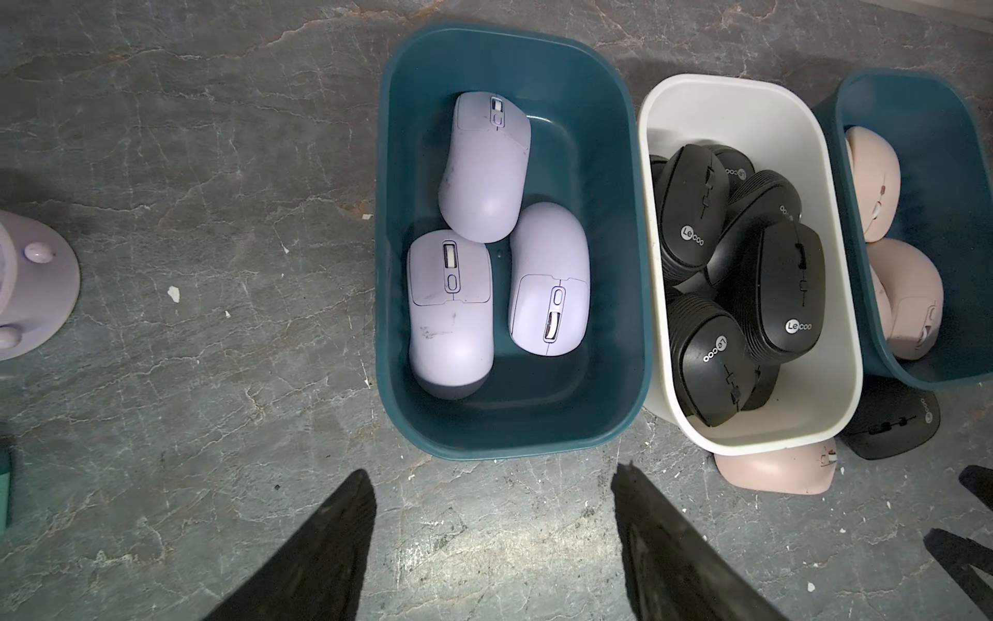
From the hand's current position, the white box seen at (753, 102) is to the right.
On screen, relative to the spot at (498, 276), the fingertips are lower.
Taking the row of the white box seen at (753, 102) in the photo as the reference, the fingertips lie below it.
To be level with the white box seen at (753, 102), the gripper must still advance 9.6 in.
